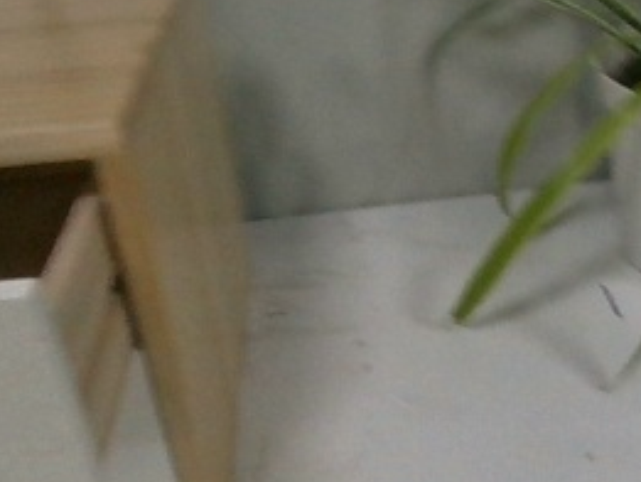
Depth reading at pixel (566, 318)? A rough figure will do.
~56 centimetres

Estimate the distance between the camera and pixel (318, 409). A rough figure will do.
~53 centimetres

Tell me how far into the scene pixel (212, 446) sits, measured from the camera. A rough figure will do.
~44 centimetres

Is pixel (467, 47) at less than 45 centimetres from the camera?
no

is pixel (622, 421) closer than 70 centimetres to the camera
yes

Tell me the distance from the camera to pixel (214, 389). A rough figure will do.
~47 centimetres

what's the real distance pixel (212, 446) to pixel (622, 421)
A rough figure will do.
~20 centimetres

